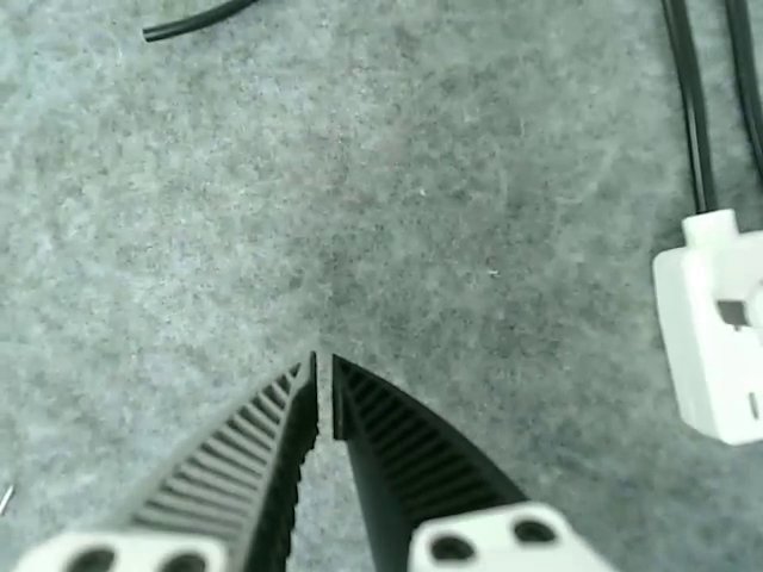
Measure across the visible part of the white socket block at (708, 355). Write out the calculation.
Physical size ≈ 4.9 cm
Edges: (708, 213), (708, 435)
Size in pixels = 435 − 213 = 222 px
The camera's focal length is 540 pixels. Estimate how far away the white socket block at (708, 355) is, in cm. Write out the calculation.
Depth = focal length × physical size / size in pixels = 540 × 4.9 / 222 = 11.9 cm
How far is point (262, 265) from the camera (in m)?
0.130
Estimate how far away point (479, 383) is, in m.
0.132
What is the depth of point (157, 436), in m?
0.133
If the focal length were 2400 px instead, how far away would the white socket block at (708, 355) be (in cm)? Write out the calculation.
Depth = focal length × physical size / size in pixels = 2400 × 4.9 / 222 = 53.0 cm
